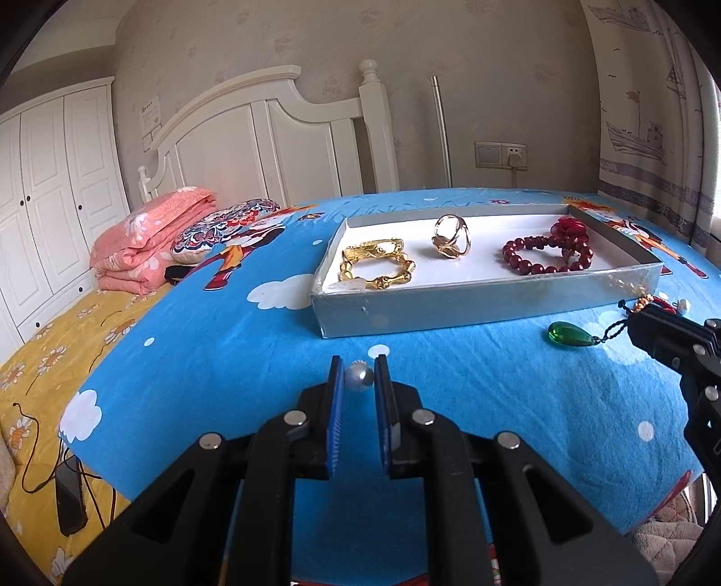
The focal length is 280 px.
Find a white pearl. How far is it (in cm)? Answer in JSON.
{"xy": [359, 377], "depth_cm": 12.2}
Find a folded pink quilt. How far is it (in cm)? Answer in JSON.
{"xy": [149, 235], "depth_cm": 78.3}
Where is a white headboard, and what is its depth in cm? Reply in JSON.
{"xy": [271, 144], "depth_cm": 90.9}
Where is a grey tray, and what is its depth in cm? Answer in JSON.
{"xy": [451, 307], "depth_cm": 15.8}
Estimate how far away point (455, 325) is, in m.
0.166
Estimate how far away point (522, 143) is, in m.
0.674
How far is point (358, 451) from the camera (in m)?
0.108
